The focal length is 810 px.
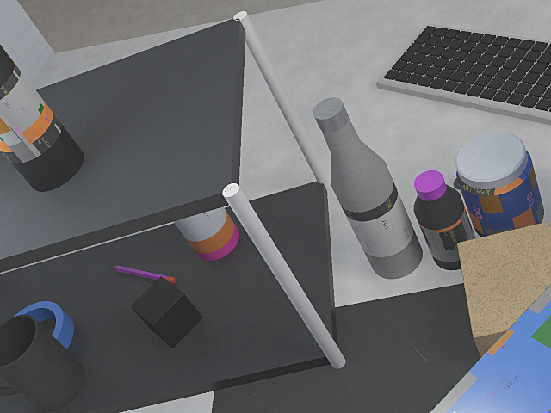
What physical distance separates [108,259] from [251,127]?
28.4 cm

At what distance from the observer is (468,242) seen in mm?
826

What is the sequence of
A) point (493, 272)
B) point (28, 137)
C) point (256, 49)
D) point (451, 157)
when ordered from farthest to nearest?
point (451, 157), point (256, 49), point (493, 272), point (28, 137)

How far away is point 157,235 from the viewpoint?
1.082 m

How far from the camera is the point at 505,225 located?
33.19 inches

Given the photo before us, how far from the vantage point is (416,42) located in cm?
114.4

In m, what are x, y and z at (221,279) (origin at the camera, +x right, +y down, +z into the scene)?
(-0.065, 0.088, 0.979)

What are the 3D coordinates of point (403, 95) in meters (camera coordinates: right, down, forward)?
(0.174, -0.151, 1.103)

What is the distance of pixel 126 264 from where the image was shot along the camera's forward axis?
1066 mm

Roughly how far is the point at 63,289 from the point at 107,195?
1.277 feet

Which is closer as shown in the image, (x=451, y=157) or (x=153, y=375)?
(x=153, y=375)

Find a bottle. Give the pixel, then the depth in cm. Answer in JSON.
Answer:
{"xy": [368, 195], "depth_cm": 80.6}

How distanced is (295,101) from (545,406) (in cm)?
81.1

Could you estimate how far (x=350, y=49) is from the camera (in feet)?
4.009

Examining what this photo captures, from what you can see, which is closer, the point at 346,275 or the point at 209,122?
the point at 209,122

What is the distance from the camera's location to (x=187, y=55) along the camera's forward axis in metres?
0.847

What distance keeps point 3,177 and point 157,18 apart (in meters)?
2.536

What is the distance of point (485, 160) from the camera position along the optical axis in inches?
32.33
